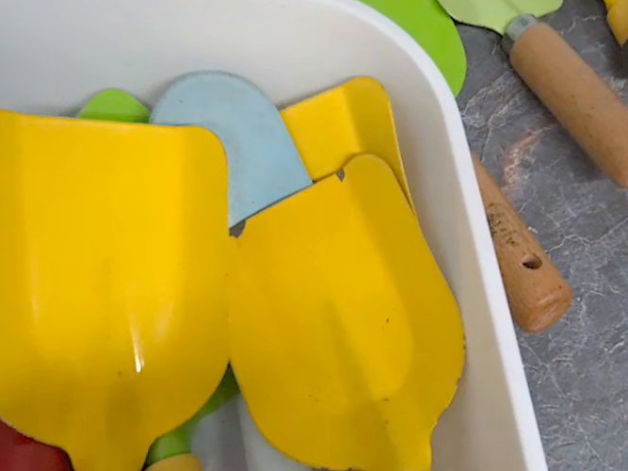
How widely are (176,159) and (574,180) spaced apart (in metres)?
0.171

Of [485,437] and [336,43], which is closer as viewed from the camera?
[485,437]

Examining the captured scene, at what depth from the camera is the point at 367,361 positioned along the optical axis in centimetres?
18.6

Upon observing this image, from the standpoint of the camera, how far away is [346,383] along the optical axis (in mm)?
185

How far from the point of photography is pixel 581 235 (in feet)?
0.841

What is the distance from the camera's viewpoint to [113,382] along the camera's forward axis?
182 millimetres

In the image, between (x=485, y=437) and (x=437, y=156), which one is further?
(x=437, y=156)

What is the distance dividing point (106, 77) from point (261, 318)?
0.082m

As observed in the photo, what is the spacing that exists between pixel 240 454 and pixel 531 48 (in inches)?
7.85

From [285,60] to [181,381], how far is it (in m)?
0.100

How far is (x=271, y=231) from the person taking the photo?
0.681 ft

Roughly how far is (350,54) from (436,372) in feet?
0.325

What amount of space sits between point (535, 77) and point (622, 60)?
0.065 metres

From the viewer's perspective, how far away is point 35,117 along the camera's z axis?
18.7 cm

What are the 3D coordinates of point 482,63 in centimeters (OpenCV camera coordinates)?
(8.0, -7.3, 29.0)

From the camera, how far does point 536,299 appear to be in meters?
0.202

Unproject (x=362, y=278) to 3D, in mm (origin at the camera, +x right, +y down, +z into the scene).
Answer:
(17, 13, 197)

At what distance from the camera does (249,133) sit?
0.213 m

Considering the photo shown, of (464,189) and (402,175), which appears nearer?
(464,189)

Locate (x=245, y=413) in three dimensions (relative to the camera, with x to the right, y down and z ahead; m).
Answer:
(-0.020, 0.051, 0.194)

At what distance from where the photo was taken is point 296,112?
0.723 ft
